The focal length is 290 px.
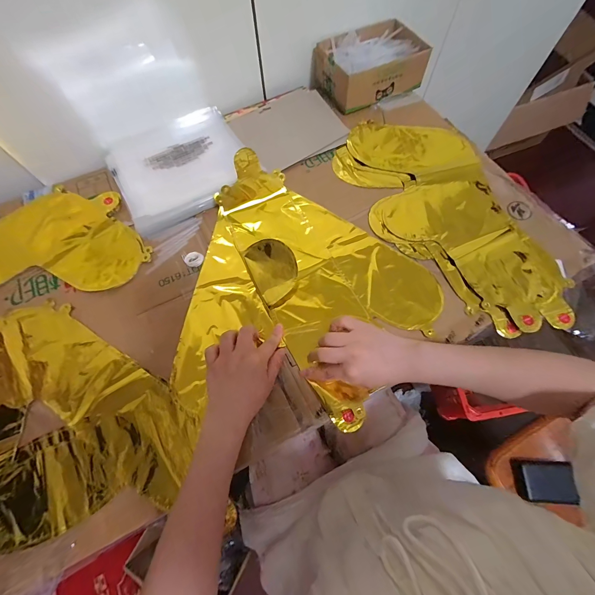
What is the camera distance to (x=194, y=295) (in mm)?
428

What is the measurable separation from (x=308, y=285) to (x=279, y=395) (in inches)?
6.38

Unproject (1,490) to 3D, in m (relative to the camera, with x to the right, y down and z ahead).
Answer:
(-0.349, 0.228, 0.341)

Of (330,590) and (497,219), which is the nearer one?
(330,590)

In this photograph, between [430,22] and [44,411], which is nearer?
[44,411]

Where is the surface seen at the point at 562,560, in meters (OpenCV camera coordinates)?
(0.188, 0.186, 0.205)

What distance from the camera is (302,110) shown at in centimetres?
59.9

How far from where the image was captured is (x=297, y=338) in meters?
0.409

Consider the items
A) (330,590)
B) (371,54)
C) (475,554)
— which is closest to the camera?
(475,554)

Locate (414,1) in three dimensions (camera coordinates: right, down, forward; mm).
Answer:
(279, -708, 692)

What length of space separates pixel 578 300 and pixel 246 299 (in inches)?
19.21

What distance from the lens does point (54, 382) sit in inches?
15.22

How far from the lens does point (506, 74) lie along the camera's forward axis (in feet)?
3.341

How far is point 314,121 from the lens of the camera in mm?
609

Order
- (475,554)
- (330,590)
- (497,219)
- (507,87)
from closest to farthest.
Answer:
(475,554), (330,590), (497,219), (507,87)

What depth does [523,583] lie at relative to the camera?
19.9cm

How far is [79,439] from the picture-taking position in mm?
358

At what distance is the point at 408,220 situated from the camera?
0.468 meters

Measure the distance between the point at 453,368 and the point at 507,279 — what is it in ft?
0.639

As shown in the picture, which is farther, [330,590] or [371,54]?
[371,54]

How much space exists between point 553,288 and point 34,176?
2.883ft

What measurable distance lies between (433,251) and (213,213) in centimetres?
36.1

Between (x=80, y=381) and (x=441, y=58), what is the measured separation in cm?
151.6
